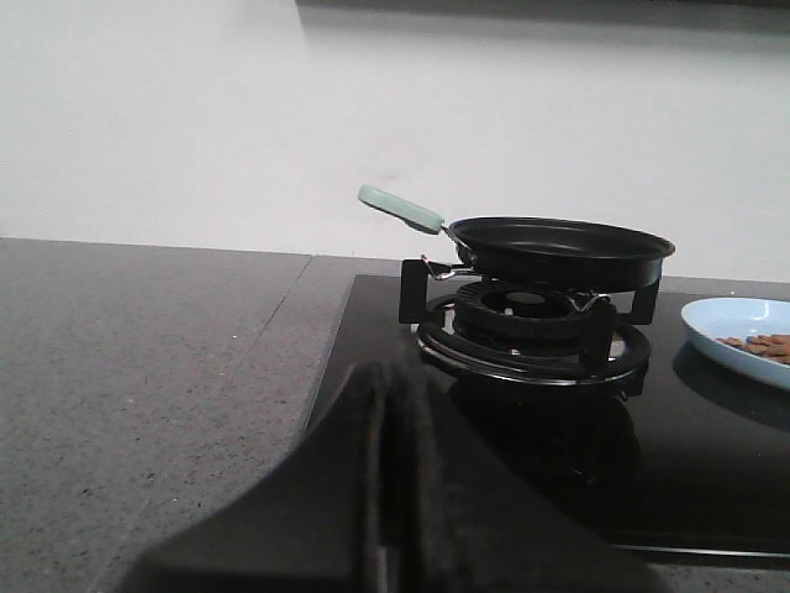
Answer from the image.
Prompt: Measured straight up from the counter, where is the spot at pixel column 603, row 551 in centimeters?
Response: It's 13.4 cm up.

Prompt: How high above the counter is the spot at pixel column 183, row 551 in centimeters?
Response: Its height is 13.5 cm.

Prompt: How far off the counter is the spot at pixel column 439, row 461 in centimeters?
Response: Its height is 13.0 cm.

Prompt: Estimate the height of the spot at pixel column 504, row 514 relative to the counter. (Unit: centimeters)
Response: It's 13.3 cm up.

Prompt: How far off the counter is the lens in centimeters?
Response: The camera is at 17.6 cm.

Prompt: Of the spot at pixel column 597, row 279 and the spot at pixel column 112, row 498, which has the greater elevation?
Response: It's the spot at pixel column 597, row 279.

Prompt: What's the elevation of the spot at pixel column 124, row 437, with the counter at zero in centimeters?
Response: Its height is 0.0 cm.

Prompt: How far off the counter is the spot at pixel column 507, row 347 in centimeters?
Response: It's 1.9 cm up.

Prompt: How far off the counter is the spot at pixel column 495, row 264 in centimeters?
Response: Its height is 8.1 cm.

